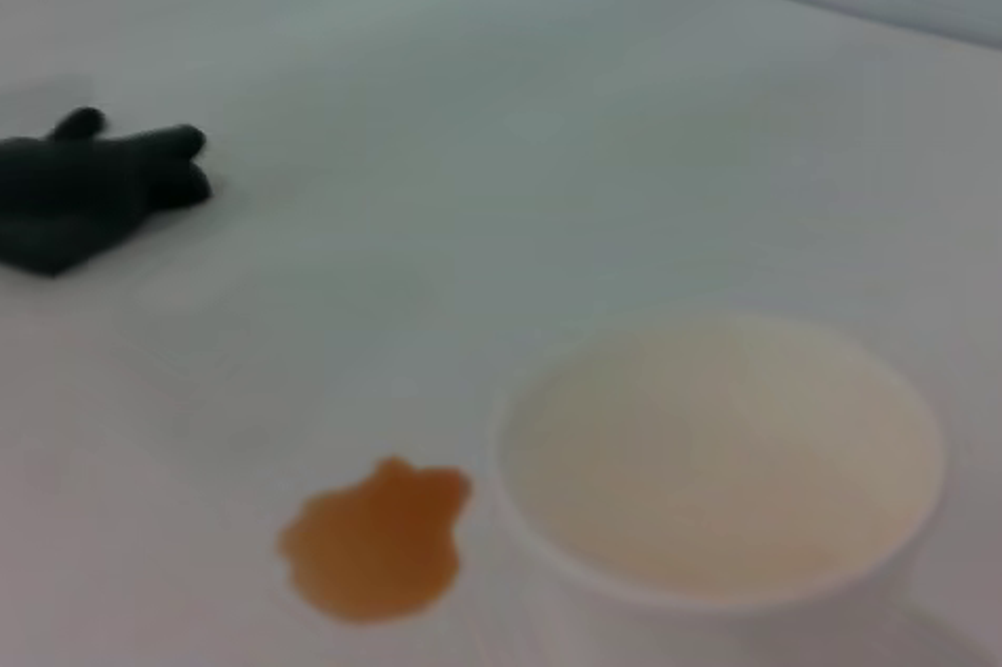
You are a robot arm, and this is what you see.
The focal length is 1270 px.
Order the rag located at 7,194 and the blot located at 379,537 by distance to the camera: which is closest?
The closer one is the blot.
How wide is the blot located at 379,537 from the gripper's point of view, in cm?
Around 4.9 centimetres across.
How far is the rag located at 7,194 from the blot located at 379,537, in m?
Roughly 0.206 metres in a straight line.
